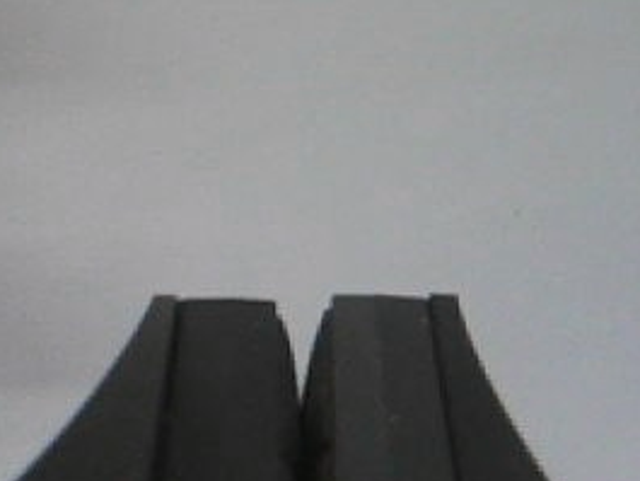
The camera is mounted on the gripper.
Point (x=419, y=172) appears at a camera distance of 150.4 centimeters.
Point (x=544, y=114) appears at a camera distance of 157.1 centimeters.
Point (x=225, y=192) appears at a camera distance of 149.9 centimeters.
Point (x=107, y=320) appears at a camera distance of 135.8 centimeters.
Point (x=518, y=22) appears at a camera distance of 172.8 centimeters.
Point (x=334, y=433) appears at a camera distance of 10.6 centimeters.
